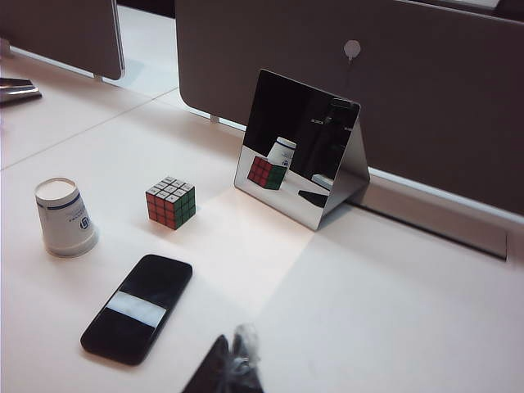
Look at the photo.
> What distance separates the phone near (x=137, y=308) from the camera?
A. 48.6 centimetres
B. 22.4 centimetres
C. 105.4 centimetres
A
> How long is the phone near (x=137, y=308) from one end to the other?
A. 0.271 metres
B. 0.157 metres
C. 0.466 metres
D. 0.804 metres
B
